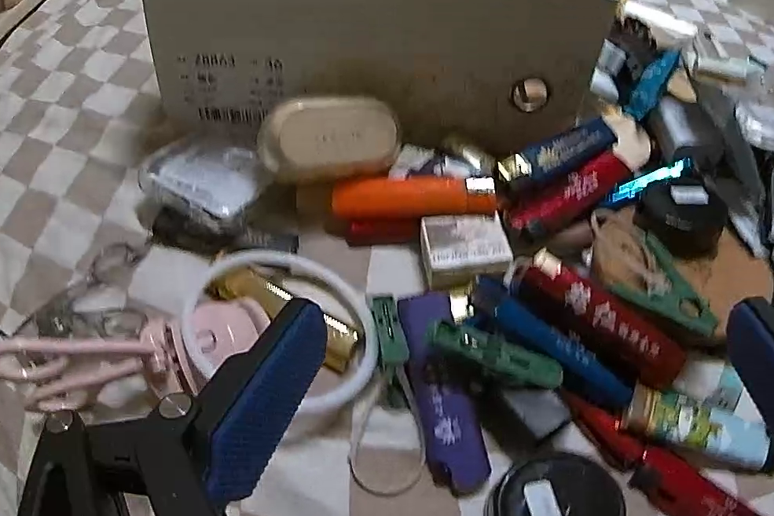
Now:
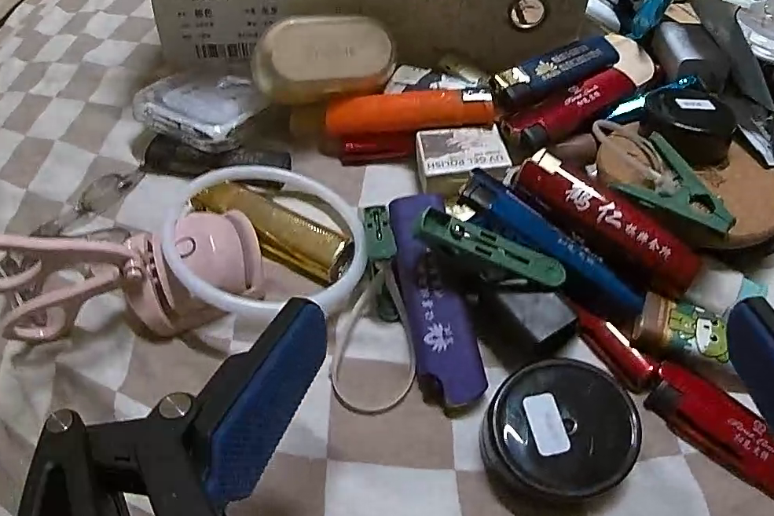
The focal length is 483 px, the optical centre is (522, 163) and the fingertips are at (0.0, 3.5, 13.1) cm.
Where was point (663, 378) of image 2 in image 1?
[646, 461]
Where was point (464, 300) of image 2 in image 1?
[470, 394]
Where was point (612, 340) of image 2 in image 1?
[602, 425]
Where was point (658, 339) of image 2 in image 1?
[644, 429]
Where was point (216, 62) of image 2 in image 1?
[218, 125]
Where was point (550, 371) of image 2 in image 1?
[547, 462]
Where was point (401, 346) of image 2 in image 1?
[411, 434]
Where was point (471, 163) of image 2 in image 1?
[474, 257]
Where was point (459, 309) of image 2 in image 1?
[465, 405]
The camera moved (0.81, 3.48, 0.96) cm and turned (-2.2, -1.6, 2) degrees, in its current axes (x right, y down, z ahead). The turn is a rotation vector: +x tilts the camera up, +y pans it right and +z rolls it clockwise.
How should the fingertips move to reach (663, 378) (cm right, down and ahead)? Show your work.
Same point in image 1: (646, 461)
Lens distortion: too large to triangulate
Depth: about 15.4 cm
Right of the camera: about 5.0 cm
Down from the camera: about 7.6 cm
From the fingertips = (right, down, depth) - fingertips = (5.0, 7.6, 15.4) - (0.0, 3.5, 13.1) = (5.0, 4.1, 2.3) cm
Between the fingers? no
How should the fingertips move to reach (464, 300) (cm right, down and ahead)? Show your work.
Same point in image 1: (470, 394)
Lens distortion: too large to triangulate
Depth: about 16.1 cm
Right of the camera = (x - centre x) * depth / focal length = (464 - 522) * 16.1 / 483 = -1.9 cm
Down from the camera = (y - centre y) * depth / focal length = (300 - 163) * 16.1 / 483 = 4.6 cm
From the fingertips = (right, down, depth) - fingertips = (-1.9, 4.6, 16.1) - (0.0, 3.5, 13.1) = (-1.9, 1.1, 3.0) cm
Between the fingers? no
